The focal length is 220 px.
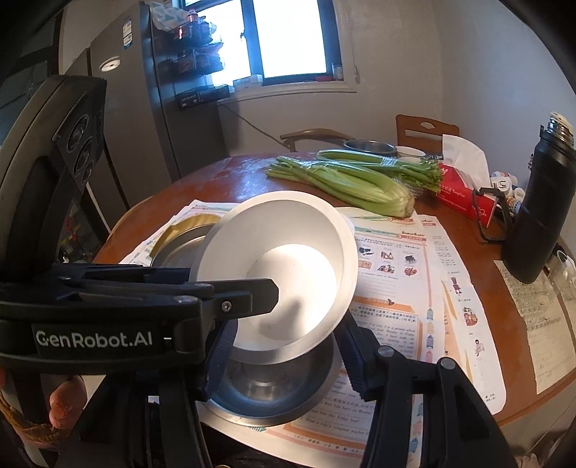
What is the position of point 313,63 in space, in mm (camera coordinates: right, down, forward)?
(185, -1241, 1058)

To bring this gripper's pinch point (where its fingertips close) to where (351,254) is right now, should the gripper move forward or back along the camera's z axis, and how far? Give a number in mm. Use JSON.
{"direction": "back", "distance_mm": 19}

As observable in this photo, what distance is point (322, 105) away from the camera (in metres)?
1.16

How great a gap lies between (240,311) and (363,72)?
150.1cm

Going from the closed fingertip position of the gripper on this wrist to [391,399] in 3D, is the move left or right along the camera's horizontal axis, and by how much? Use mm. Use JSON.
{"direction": "right", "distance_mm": 31}

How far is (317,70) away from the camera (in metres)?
1.09

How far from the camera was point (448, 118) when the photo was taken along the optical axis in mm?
921

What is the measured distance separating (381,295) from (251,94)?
147.3 cm

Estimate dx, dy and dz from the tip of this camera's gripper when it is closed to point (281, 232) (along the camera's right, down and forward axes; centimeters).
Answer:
(-0.4, -5.1, 3.1)

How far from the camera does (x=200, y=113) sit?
1069 millimetres

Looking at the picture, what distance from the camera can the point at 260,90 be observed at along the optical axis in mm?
1156

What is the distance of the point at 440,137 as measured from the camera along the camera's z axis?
951mm

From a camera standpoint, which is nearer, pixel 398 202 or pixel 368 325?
pixel 368 325

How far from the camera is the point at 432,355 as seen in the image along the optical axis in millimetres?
183

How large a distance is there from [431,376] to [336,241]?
88mm

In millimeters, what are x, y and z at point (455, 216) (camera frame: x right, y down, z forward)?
(371, -76, 373)

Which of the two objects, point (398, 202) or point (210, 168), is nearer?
point (398, 202)

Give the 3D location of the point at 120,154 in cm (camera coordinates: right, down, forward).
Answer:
(-92.1, -54.2, 89.2)

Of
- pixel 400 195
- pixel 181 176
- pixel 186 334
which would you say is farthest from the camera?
pixel 181 176

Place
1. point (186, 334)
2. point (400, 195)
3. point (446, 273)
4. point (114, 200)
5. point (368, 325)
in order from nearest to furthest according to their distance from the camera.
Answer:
point (186, 334)
point (368, 325)
point (446, 273)
point (400, 195)
point (114, 200)

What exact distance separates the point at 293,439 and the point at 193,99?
1242mm

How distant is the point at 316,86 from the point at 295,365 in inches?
57.45

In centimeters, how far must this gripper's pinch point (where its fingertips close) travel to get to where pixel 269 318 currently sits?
2.2

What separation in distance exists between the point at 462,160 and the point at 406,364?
51.6cm

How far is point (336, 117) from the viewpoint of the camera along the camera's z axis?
47.13 inches

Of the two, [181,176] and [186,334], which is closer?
[186,334]

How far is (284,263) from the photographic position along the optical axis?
16.2 centimetres
